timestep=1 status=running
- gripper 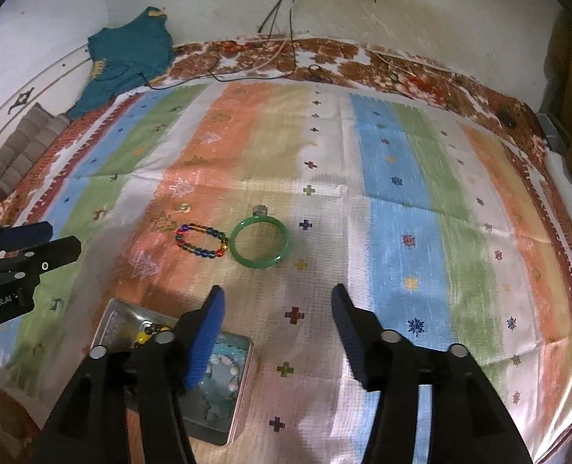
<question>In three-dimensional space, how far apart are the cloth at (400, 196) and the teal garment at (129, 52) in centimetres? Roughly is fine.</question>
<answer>105 cm</answer>
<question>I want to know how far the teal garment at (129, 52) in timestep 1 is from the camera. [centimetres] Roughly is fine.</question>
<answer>59 cm</answer>
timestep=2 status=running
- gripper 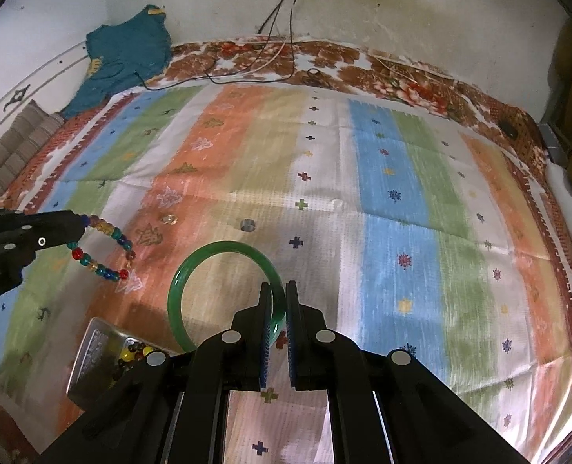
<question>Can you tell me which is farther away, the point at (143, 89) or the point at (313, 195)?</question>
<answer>the point at (143, 89)</answer>
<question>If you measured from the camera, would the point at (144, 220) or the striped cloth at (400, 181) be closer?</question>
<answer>the point at (144, 220)</answer>
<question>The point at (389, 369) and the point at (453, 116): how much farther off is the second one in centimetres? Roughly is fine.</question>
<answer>50 cm</answer>
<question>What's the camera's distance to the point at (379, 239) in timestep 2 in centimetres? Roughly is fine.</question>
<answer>29 cm</answer>
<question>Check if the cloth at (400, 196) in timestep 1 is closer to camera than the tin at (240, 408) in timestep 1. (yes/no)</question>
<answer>no</answer>
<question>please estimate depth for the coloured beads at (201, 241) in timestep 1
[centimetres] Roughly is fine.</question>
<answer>29 cm</answer>
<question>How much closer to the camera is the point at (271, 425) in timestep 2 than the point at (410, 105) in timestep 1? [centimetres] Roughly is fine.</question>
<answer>37 cm</answer>
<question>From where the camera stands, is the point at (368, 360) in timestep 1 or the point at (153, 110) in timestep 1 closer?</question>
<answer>the point at (368, 360) in timestep 1</answer>
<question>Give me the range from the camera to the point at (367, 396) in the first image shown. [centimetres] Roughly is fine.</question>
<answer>18 cm</answer>
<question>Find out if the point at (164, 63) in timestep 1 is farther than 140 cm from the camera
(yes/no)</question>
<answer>no</answer>
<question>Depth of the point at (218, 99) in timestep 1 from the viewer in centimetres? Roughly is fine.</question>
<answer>49 cm</answer>
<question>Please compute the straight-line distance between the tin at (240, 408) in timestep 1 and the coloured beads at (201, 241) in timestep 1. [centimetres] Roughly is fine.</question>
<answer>21 cm</answer>
